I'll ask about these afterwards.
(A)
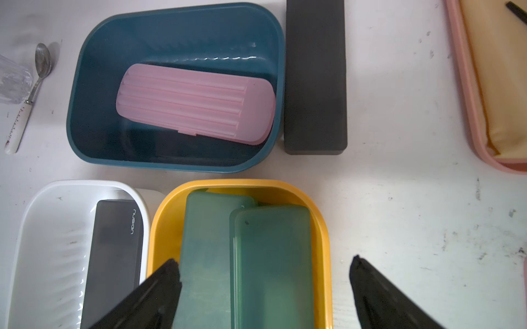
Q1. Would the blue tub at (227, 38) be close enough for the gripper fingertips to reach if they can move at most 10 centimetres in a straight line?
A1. No

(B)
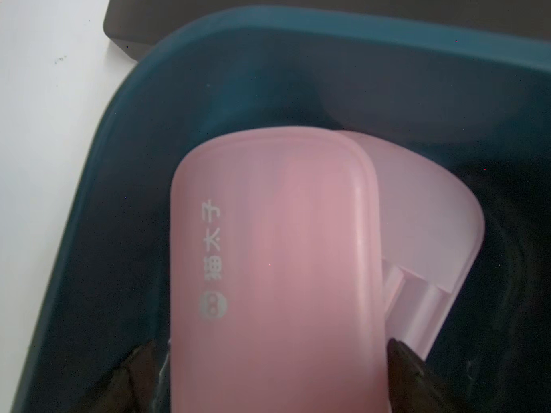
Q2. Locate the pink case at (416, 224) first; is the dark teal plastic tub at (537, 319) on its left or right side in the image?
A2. Right

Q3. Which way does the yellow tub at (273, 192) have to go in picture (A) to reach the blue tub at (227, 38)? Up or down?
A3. Up

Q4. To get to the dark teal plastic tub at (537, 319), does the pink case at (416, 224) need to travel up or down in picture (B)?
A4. Down

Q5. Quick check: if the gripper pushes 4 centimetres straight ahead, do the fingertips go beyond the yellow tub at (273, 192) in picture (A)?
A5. No

